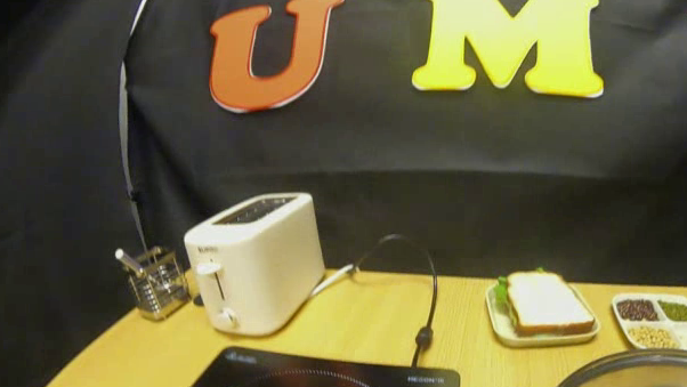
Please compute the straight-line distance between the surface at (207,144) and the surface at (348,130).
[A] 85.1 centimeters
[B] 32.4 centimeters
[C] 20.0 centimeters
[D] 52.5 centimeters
B
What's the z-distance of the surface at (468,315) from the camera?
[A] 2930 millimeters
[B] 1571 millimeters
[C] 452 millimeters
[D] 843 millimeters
C
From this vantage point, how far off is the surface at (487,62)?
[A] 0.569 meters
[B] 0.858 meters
A
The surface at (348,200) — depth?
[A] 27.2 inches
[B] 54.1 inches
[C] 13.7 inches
A
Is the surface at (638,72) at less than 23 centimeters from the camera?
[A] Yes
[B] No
B
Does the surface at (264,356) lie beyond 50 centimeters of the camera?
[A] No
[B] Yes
A
